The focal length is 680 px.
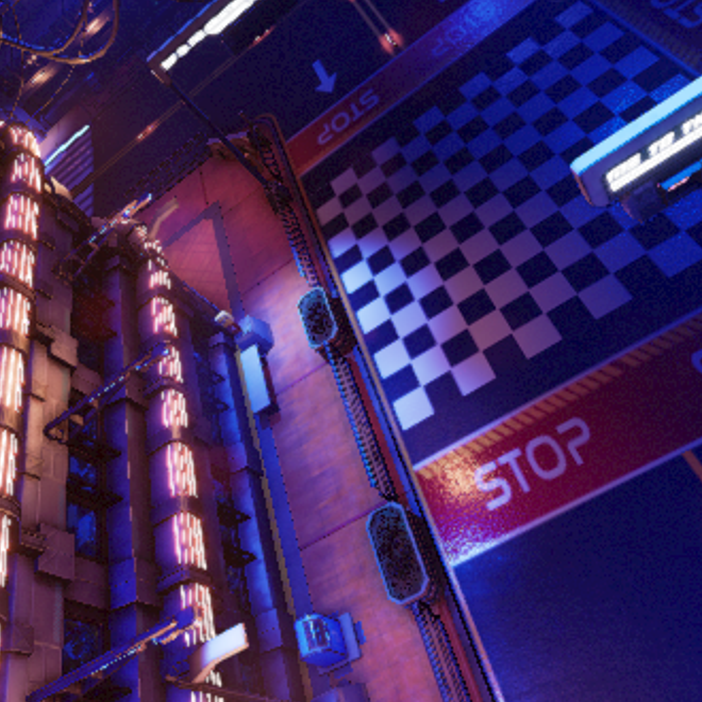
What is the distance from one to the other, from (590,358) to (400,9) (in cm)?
1883

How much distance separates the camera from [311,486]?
1871 cm

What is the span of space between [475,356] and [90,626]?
11.1 meters

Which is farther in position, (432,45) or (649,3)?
(432,45)

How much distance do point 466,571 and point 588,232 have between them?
9101 millimetres

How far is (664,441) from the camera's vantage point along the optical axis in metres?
14.8

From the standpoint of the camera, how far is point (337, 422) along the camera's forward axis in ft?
63.3

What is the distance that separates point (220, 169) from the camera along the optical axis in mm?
29466

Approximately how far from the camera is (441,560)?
16.1 metres

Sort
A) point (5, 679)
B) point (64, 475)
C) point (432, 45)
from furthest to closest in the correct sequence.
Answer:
point (432, 45) > point (64, 475) > point (5, 679)

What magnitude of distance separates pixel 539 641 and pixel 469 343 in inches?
291

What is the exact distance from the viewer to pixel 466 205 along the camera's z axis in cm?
2092

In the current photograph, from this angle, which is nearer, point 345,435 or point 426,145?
point 345,435

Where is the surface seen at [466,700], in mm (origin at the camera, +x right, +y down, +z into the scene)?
(2241, 6946, 14121)

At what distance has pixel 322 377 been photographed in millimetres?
20400

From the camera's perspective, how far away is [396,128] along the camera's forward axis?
24.5 meters

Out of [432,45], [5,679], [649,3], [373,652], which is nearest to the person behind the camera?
[5,679]

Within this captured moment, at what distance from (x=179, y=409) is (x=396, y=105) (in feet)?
49.3

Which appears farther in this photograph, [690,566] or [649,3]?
[649,3]

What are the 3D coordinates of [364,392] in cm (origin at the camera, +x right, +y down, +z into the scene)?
(31, 112, 1929)

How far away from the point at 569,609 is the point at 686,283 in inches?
303

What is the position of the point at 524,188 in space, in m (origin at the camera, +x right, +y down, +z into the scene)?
(4.92, -4.76, 20.04)

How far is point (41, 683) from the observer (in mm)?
10109
